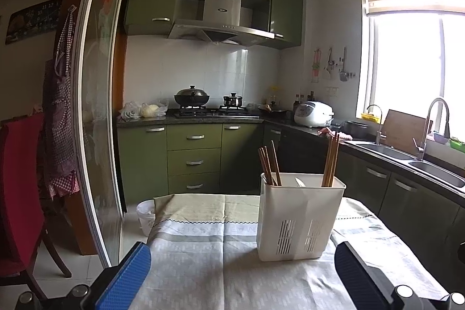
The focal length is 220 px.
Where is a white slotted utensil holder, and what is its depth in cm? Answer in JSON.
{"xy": [298, 220], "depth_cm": 36.6}
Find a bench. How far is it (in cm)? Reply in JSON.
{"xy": [207, 307], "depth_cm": 29.3}
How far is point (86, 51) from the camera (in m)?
0.606
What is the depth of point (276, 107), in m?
2.151
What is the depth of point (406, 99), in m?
1.289
